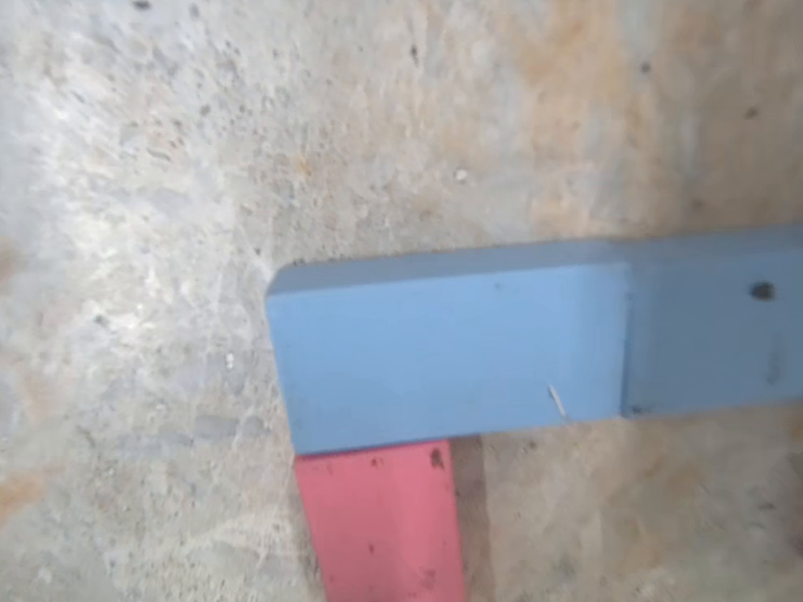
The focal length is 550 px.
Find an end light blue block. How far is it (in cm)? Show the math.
Pixel: (435, 345)
Endpoints: (276, 362), (625, 329)
Size in pixels = sqrt((625 - 276)^2 + (362 - 329)^2) = 351 px
True size: about 6.0 cm
Distance = focal length * true size / size in pixels = 550 * 6.0 / 351 = 9.4 cm
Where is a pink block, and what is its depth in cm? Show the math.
Pixel: (380, 493)
Endpoints: (322, 574), (461, 558)
Size in pixels = sqrt((461 - 322)^2 + (574 - 558)^2) = 140 px
True size: about 2.8 cm
Distance = focal length * true size / size in pixels = 550 * 2.8 / 140 = 11.0 cm
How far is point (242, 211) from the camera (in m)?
0.095
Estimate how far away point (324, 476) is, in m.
0.101
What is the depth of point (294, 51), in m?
0.086
